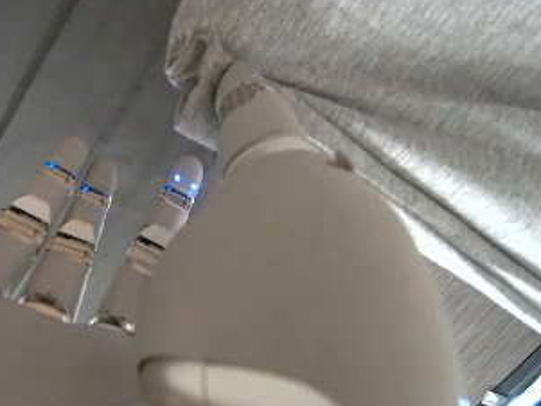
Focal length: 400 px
viewer distance to point x=6, y=128 (centimeters): 33.6
distance from camera to point x=49, y=139 (centimeters): 37.2
point x=534, y=374 depth (centimeters): 177.3
camera-to-point x=502, y=345 distance (centimeters): 180.8
point x=6, y=128 / point x=17, y=150 distance (centimeters): 2.4
nearer to lens (point x=108, y=26 / point x=486, y=358): point x=108, y=26
